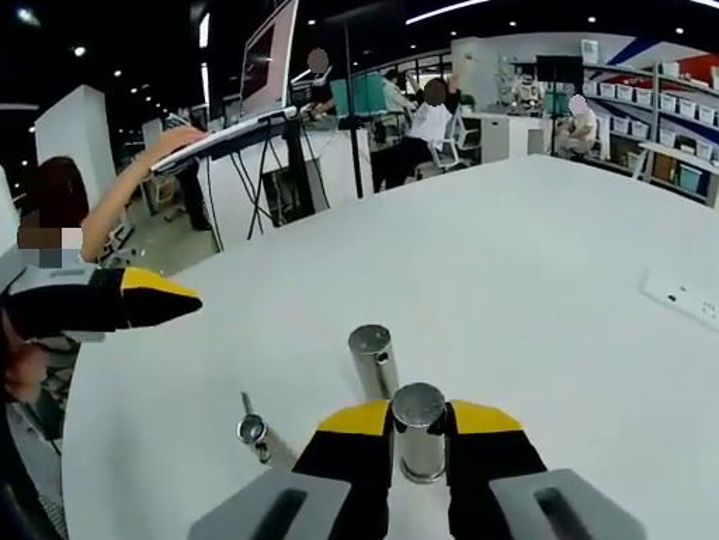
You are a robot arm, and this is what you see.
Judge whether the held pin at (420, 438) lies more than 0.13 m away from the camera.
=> No.
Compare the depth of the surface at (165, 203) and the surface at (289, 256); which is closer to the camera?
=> The surface at (289, 256), by the look of it.
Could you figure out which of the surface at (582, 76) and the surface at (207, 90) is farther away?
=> The surface at (207, 90) is deeper.
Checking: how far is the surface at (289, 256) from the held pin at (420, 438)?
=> Roughly 0.30 m.
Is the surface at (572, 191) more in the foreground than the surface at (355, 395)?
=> No.
